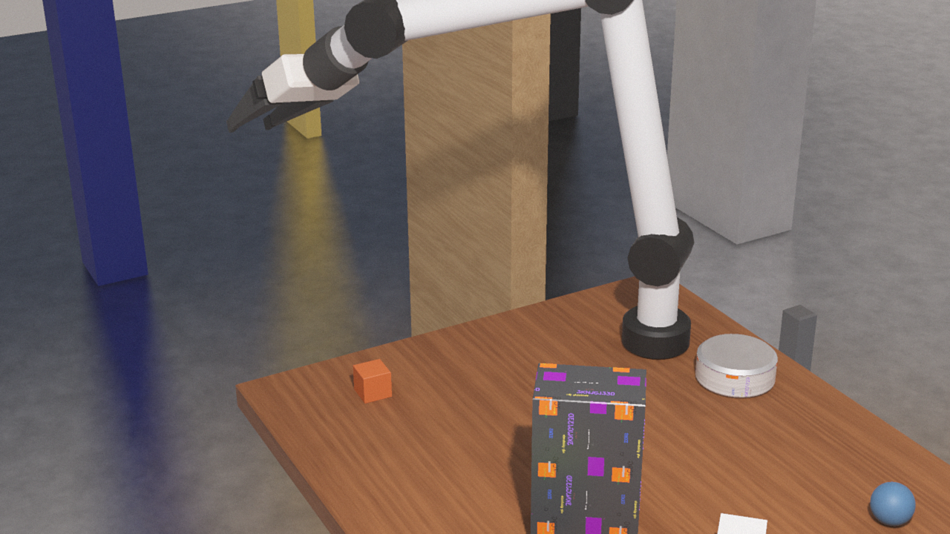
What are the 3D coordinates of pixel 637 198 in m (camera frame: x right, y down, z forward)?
(0.173, -0.073, 1.448)

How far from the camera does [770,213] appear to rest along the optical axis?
11.763ft

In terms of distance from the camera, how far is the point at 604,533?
3.917ft

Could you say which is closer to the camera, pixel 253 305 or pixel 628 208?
pixel 253 305

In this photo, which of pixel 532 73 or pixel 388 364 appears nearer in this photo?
pixel 388 364

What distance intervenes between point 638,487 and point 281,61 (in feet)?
2.02

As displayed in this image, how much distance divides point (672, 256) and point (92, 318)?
212.3 cm

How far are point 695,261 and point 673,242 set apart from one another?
2.07 metres

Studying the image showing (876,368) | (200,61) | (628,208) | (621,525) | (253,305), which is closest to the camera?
(621,525)

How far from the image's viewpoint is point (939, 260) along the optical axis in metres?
3.49

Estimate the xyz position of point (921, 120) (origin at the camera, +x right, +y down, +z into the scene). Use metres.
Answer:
(1.444, -0.474, 4.390)

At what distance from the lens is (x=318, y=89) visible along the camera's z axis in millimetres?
1491

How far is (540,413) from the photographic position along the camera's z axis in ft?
3.76

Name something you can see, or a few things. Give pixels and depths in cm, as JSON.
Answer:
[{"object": "box", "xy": [587, 449], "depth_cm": 115.7}, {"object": "block", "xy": [372, 380], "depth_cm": 142.4}]

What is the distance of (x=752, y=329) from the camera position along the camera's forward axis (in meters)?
3.17

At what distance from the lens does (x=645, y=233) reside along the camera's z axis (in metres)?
1.46

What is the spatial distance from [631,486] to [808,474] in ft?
0.78

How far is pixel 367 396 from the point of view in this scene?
142.9 centimetres
